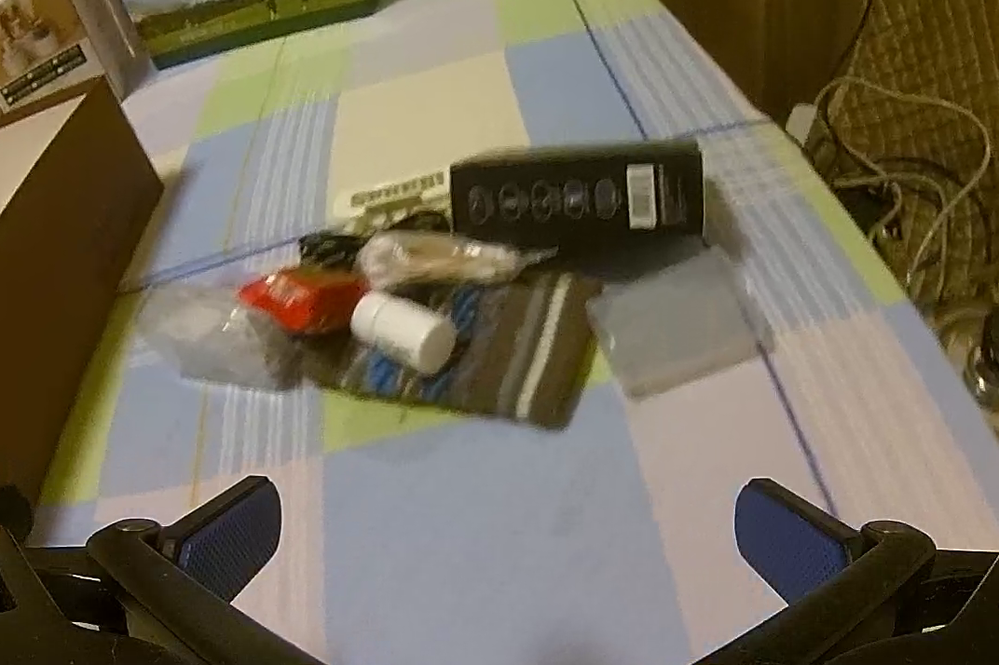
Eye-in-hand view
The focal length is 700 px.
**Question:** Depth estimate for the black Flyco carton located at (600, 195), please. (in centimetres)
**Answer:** 33.5 centimetres

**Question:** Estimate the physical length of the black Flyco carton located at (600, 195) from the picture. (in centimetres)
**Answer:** 12.6 centimetres

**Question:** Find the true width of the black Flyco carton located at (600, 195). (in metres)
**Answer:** 0.052 metres

